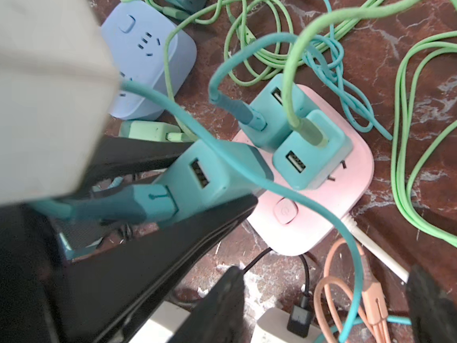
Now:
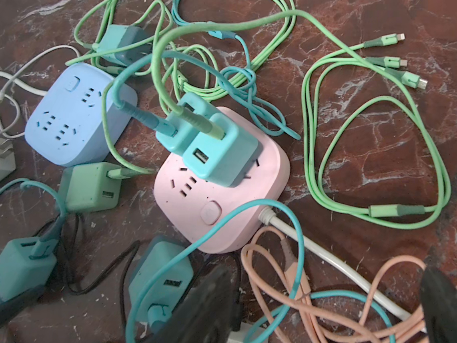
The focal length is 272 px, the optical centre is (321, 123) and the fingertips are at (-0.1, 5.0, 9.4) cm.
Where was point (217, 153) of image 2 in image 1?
[317, 163]
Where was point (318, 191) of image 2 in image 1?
[406, 206]
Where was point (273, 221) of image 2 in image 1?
[354, 234]
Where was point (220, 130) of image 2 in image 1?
[325, 138]
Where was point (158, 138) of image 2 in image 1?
[244, 126]
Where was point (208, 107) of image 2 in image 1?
[303, 100]
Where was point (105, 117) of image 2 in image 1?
[168, 74]
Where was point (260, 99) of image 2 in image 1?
[348, 82]
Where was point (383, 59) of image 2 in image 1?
out of view
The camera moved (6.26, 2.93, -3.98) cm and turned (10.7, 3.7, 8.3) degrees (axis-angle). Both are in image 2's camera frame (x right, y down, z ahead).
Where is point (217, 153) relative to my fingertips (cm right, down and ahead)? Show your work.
In image 1: (317, 163)
Lens distortion: small
With the camera's turn undone = (317, 163) rotated by (-10.7, -3.7, -8.3) degrees = (309, 218)
Parallax in x = 309 - 217 = 92 px
Pixels from centre = 309 - 321 = -12 px
Depth = (focal length · move right - pixels from centre · move ahead) / parallax = (272 · 6.26 - (-12) · (-3.98)) / 92 = (1702.72 - 47.76) / 92 = 1654.96 / 92 = 18.0 cm
Right of the camera ≈ -6.8 cm
Down from the camera ≈ 1.8 cm
From the fingertips = (right, down, depth) - fingertips = (-6.8, 1.8, 18.0) - (-0.1, 5.0, 9.4) = (-6.7, -3.2, 8.6) cm
Is that point where the fingertips would close? no
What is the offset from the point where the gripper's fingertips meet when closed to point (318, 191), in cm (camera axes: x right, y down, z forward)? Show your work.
In image 1: (406, 206)
Lens distortion: small
With the camera's turn undone = (406, 206) rotated by (-10.7, -3.7, -8.3) degrees = (408, 250)
Parallax in x = 408 - 318 = 90 px
Pixels from centre = 408 - 321 = 87 px
Depth = (focal length · move right - pixels from centre · move ahead) / parallax = (272 · 6.26 - 87 · (-3.98)) / 90 = (1702.72 - (-346.26)) / 90 = 2048.98 / 90 = 22.8 cm
Right of the camera ≈ -0.3 cm
Down from the camera ≈ 5.4 cm
From the fingertips = (right, down, depth) - fingertips = (-0.3, 5.4, 22.8) - (-0.1, 5.0, 9.4) = (-0.2, 0.4, 13.4) cm
Is that point where the fingertips would close? no
